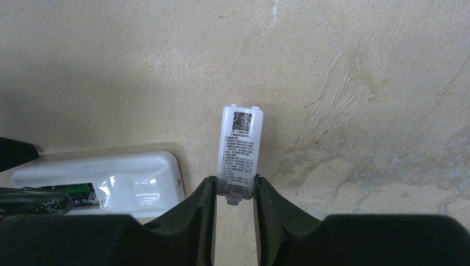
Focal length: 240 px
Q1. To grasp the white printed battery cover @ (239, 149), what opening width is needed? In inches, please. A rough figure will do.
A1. It's about 1 in across.

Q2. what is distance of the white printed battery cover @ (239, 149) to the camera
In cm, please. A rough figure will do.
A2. Roughly 14 cm.

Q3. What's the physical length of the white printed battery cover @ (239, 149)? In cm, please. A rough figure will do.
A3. Approximately 6 cm.

